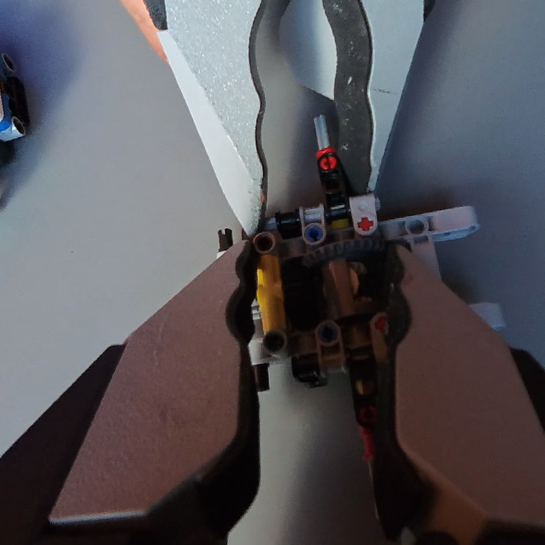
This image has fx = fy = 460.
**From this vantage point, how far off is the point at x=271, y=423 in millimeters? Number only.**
152

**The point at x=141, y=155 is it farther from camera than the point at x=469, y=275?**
Yes

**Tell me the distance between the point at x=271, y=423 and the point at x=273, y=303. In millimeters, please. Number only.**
42

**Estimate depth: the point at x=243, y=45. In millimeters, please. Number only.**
122

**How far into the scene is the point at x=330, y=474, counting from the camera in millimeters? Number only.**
143

